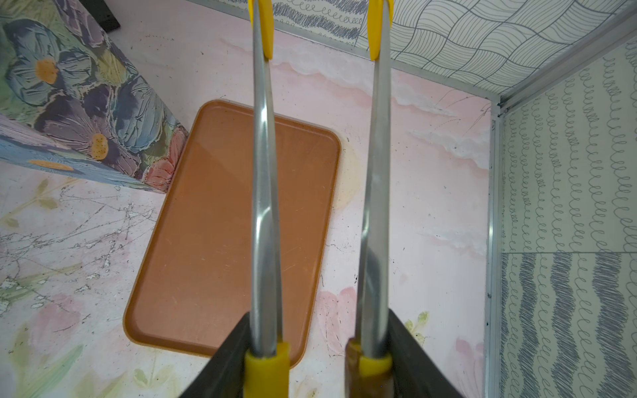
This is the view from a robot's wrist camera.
The brown tray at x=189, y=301 sits 0.33 meters from the gripper's fingertips.
